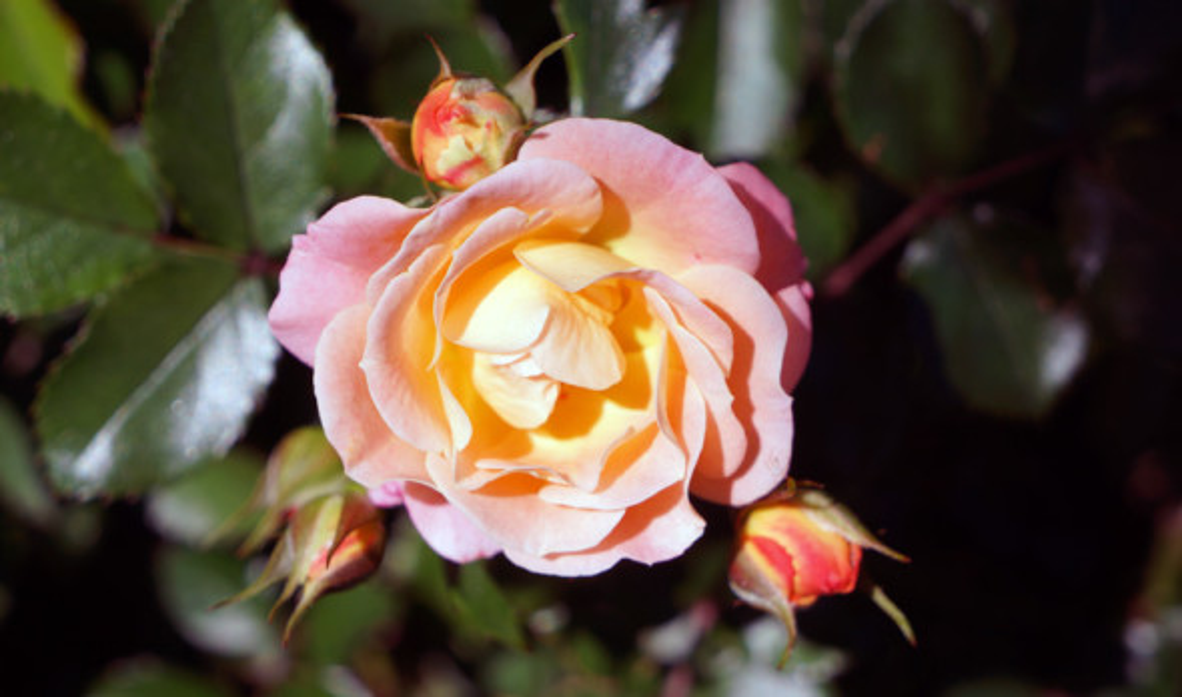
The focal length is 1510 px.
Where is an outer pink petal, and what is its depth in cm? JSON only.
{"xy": [654, 195], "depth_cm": 18.7}
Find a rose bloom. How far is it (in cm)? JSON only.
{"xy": [559, 347], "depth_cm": 18.8}
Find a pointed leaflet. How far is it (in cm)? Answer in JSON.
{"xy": [157, 379], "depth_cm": 22.8}
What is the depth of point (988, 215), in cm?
26.1
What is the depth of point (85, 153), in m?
0.228
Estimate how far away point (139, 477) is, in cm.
22.8
